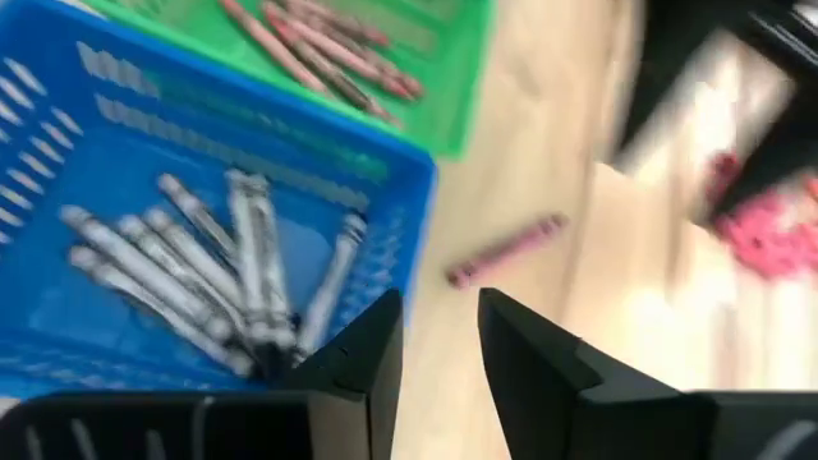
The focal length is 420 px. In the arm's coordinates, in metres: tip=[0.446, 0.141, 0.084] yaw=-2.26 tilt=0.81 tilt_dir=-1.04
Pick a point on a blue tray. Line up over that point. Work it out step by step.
Blue tray: pixel (95, 133)
Spot straight below the gripper: (362, 344)
Error right in the picture ≈ -0.120 m
Error up in the picture ≈ 0.080 m
Picture right, in the arm's axes = (cos(yaw), sin(yaw)) = (cos(-2.26), sin(-2.26)) = (-0.636, -0.772)
Picture up, in the arm's axes = (-sin(yaw), cos(yaw)) = (0.772, -0.636)
Move = error right × picture right + error up × picture up = -0.120 × (-0.636, -0.772) + 0.080 × (0.772, -0.636) = (0.138, 0.042) m
Target = tip + move = (0.446, 0.141) + (0.138, 0.042) = (0.584, 0.183) m
Distance to move = √(0.138² + 0.042²) = 0.144 m
Lined up already (within 0.02 m)? 0.144 ≥ 0.02, so no
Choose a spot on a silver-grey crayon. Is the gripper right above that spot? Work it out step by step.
Silver-grey crayon: pixel (90, 261)
Spot straight below the gripper: (362, 344)
Error right in the picture ≈ -0.109 m
Error up in the picture ≈ 0.025 m
Picture right, in the arm's axes = (cos(yaw), sin(yaw)) = (cos(-2.26), sin(-2.26)) = (-0.636, -0.772)
Picture up, in the arm's axes = (-sin(yaw), cos(yaw)) = (0.772, -0.636)
Move = error right × picture right + error up × picture up = -0.109 × (-0.636, -0.772) + 0.025 × (0.772, -0.636) = (0.089, 0.068) m
Target = tip + move = (0.446, 0.141) + (0.089, 0.068) = (0.535, 0.209) m
Distance to move = √(0.089² + 0.068²) = 0.112 m
Lined up (within 0.02 m)? 0.112 ≥ 0.02, so no
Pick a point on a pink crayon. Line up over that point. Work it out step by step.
Pink crayon: pixel (464, 274)
Spot straight below the gripper: (362, 344)
Error right in the picture ≈ 0.054 m
Error up in the picture ≈ 0.040 m
Picture right, in the arm's axes = (cos(yaw), sin(yaw)) = (cos(-2.26), sin(-2.26)) = (-0.636, -0.772)
Picture up, in the arm's axes = (-sin(yaw), cos(yaw)) = (0.772, -0.636)
Move = error right × picture right + error up × picture up = 0.054 × (-0.636, -0.772) + 0.040 × (0.772, -0.636) = (-0.003, -0.067) m
Target = tip + move = (0.446, 0.141) + (-0.003, -0.067) = (0.443, 0.074) m
Distance to move = √((-0.003)² + (-0.067)²) = 0.067 m
Lined up already (within 0.02 m)? 0.067 ≥ 0.02, so no
